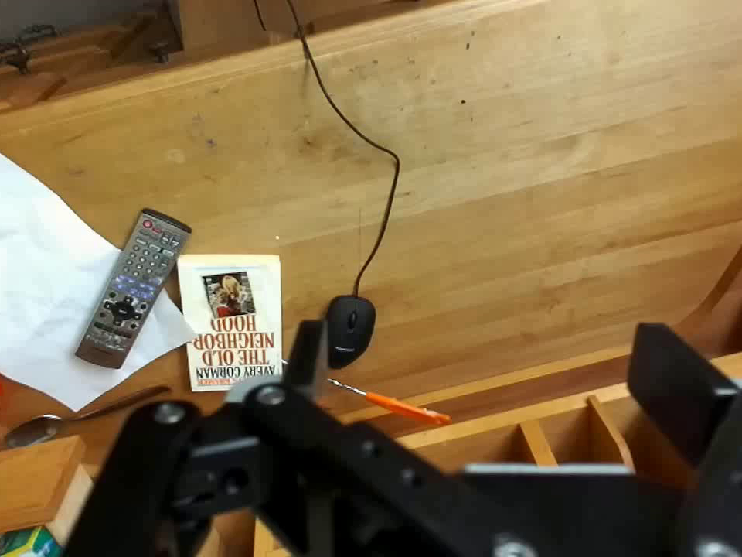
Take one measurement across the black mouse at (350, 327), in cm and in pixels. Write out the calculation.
Actual size ≈ 8.2 cm
Edges: (350, 295), (350, 363)
Size in pixels = 363 - 295 = 68 px
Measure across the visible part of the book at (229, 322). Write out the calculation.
Actual size ≈ 10.1 cm
Edges: (189, 323), (281, 321)
Size in pixels = sqrt((281 - 189)^2 + (323 - 321)^2) = 92 px
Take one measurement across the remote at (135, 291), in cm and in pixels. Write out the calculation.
Actual size ≈ 4.9 cm
Edges: (109, 279), (154, 301)
Size in pixels = sqrt((154 - 109)^2 + (301 - 279)^2) = 50 px
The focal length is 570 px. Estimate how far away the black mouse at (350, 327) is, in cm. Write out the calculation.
Distance = focal length * actual size / size in pixels = 570 * 8.2 / 68 = 68.7 cm
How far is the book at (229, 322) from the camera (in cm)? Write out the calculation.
Distance = focal length * actual size / size in pixels = 570 * 10.1 / 92 = 62.6 cm
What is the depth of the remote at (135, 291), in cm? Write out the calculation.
Distance = focal length * actual size / size in pixels = 570 * 4.9 / 50 = 55.9 cm
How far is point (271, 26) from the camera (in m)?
0.525
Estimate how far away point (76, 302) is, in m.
0.605
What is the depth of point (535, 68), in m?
0.536
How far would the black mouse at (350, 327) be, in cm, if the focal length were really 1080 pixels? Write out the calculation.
Distance = focal length * actual size / size in pixels = 1080 * 8.2 / 68 = 130.2 cm
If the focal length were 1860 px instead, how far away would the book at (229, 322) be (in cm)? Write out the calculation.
Distance = focal length * actual size / size in pixels = 1860 * 10.1 / 92 = 204.2 cm
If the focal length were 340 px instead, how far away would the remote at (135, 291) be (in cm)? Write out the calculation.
Distance = focal length * actual size / size in pixels = 340 * 4.9 / 50 = 33.3 cm
